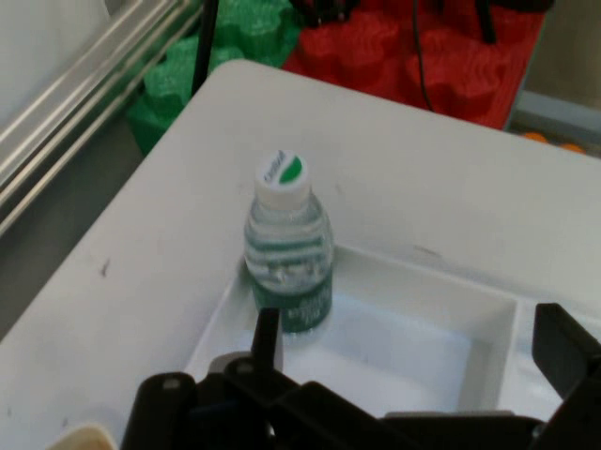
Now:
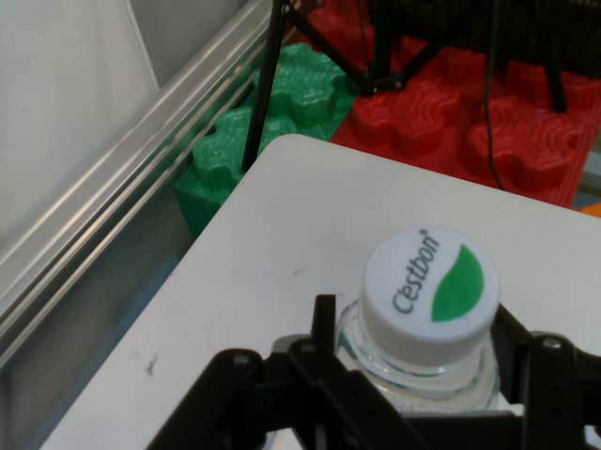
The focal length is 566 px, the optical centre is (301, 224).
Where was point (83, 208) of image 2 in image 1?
[37, 130]
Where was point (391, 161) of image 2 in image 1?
[330, 86]
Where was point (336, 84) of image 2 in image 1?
[283, 16]
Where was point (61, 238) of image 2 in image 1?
[17, 157]
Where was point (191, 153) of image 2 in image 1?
[142, 81]
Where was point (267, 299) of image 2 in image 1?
[212, 208]
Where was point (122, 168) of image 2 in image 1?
[74, 92]
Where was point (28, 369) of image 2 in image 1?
out of view
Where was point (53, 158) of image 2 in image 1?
[5, 82]
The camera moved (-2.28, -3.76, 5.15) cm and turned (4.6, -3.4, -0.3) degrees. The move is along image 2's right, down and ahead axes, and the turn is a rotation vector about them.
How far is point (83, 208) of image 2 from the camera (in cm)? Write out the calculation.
Same point in image 1: (37, 130)
Lens distortion: small
Corrected for the turn = (37, 130) rotated by (-4.6, 3.4, 0.3) degrees = (80, 177)
Parallax in y = 177 - 208 = -31 px
Pixels from centre = 177 - 224 = -47 px
Depth = (focal length * move down - pixels from centre * move ahead) / parallax = (566 * (-3.76) - (-47) * 5.15) / (-31) = (-2128.16 - (-242.05)) / (-31) = -1886.11 / (-31) = 60.8 cm
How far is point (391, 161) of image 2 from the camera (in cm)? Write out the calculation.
Same point in image 1: (330, 86)
Lens distortion: small
Corrected for the turn = (330, 86) rotated by (-4.6, 3.4, 0.3) degrees = (364, 133)
Parallax in y = 133 - 161 = -28 px
Pixels from centre = 133 - 224 = -91 px
Depth = (focal length * move down - pixels from centre * move ahead) / parallax = (566 * (-3.76) - (-91) * 5.15) / (-28) = (-2128.16 - (-468.65)) / (-28) = -1659.51 / (-28) = 59.3 cm
